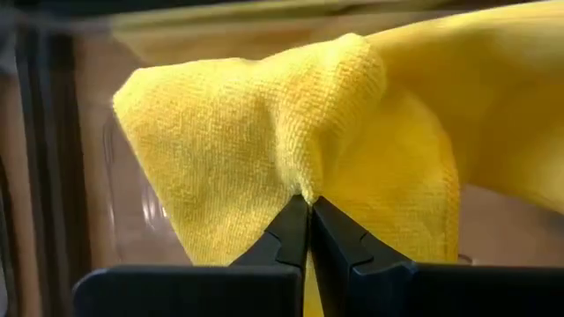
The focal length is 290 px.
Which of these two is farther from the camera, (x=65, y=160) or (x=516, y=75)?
(x=65, y=160)

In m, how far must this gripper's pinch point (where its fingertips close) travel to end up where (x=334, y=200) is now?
0.011

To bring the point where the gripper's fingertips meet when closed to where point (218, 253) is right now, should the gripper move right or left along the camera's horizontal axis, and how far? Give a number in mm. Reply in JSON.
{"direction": "left", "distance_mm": 38}

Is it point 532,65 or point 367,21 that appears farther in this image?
point 367,21

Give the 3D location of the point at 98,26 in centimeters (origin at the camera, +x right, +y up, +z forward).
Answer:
(-11.4, 8.2, 17.3)

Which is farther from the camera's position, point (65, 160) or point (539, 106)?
point (65, 160)

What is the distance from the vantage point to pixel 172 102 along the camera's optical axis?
4.65 inches

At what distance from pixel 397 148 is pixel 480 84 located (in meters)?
0.041

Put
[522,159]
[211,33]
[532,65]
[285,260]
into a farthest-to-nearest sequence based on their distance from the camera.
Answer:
[211,33]
[522,159]
[532,65]
[285,260]

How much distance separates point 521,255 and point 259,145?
19.5 centimetres

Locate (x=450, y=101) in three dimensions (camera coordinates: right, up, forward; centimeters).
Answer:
(7.3, 2.6, 12.4)

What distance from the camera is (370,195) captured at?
0.119 meters

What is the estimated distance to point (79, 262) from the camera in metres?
0.183

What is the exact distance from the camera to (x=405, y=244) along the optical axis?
119 mm

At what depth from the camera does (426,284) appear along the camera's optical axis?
35mm

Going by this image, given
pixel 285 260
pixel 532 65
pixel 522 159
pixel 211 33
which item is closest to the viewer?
pixel 285 260

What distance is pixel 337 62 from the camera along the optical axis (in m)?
0.105

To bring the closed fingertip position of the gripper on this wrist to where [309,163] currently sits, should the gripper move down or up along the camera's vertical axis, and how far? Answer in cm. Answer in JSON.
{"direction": "up", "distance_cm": 1.8}

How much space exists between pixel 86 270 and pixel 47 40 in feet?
0.477

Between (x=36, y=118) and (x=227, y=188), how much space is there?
143 mm

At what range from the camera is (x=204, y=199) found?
0.405ft

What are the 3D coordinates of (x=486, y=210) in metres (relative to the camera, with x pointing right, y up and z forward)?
(0.133, -0.032, 0.185)

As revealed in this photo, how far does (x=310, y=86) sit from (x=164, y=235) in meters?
0.140

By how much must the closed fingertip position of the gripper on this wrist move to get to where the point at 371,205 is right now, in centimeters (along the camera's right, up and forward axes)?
(2.6, 0.1, 0.9)

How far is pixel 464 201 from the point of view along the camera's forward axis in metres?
0.185

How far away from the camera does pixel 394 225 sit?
0.392 ft

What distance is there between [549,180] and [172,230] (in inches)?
7.76
